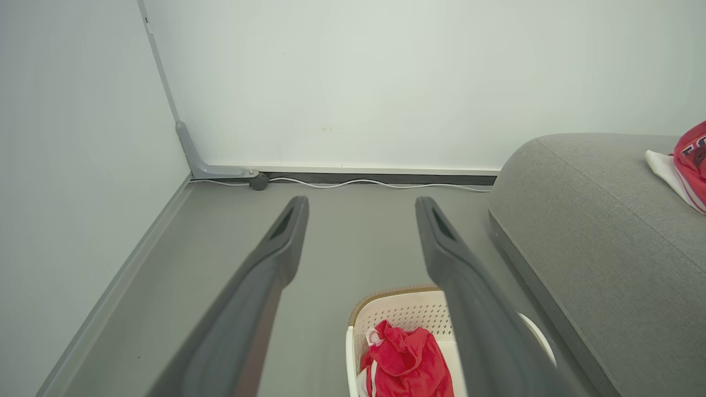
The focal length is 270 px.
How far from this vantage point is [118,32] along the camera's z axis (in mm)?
506

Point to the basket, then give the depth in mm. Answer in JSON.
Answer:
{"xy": [397, 311], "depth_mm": 485}

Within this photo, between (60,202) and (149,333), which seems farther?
(149,333)

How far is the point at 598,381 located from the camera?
0.422 m

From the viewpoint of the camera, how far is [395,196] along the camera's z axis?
2.941ft

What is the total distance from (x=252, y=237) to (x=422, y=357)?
49.4cm

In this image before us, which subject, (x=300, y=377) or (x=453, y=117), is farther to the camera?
(x=453, y=117)

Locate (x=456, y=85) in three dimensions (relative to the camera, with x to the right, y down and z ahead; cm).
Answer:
(29.3, -29.8, 75.5)

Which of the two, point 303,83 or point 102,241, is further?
point 303,83

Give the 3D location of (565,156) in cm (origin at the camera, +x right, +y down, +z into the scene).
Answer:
(42.3, -6.8, 52.5)

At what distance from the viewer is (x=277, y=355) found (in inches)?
19.68

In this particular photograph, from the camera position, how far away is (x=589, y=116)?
83.0cm

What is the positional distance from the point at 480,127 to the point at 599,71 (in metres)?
0.360

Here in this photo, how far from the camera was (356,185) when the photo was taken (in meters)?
0.928

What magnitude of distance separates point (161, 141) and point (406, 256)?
2.260ft

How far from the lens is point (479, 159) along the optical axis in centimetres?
91.3

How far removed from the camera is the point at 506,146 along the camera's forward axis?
2.906ft

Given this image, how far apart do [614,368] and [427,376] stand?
28.4cm
